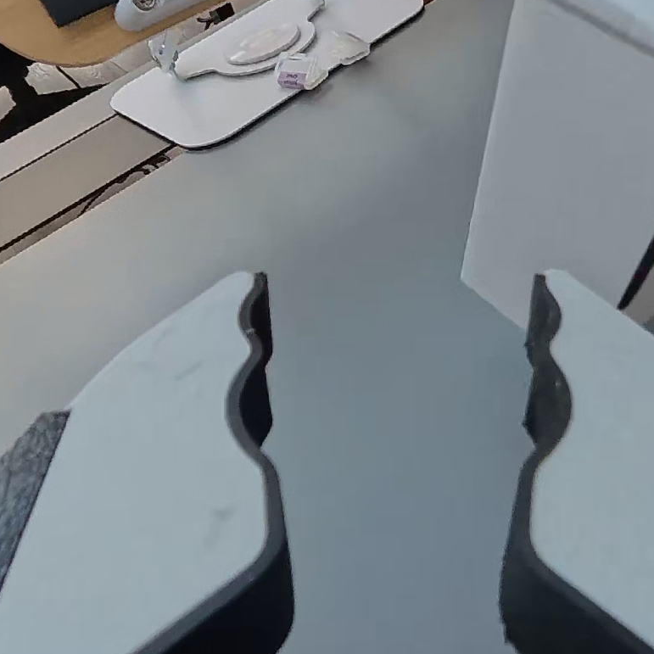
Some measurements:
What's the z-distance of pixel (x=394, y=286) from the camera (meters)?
About 0.321 m from the camera.
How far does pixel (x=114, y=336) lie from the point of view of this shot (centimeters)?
I'd estimate 36.3 cm.
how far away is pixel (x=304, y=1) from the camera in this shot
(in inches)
The camera is 23.1 in from pixel (x=304, y=1).
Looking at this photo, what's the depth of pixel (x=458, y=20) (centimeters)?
Estimated at 49.1 cm.
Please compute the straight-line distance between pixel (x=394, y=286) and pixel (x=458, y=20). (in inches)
Around 10.8 in, point to point.
